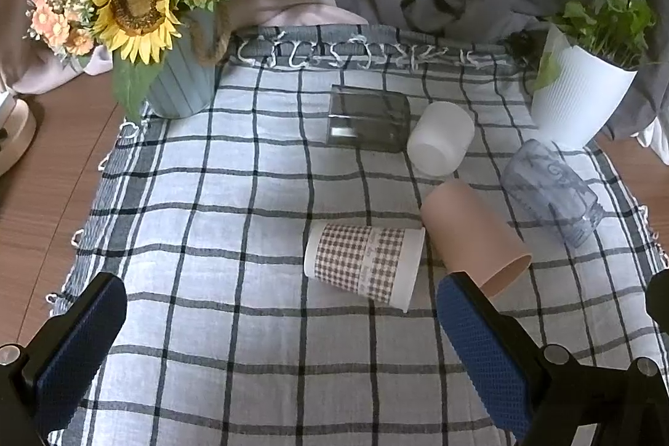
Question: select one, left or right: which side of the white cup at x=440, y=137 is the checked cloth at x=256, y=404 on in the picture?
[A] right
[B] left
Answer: [B]

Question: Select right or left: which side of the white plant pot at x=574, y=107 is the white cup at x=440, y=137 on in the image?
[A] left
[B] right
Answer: [A]

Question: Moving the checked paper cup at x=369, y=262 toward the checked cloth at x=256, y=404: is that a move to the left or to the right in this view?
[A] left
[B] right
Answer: [A]

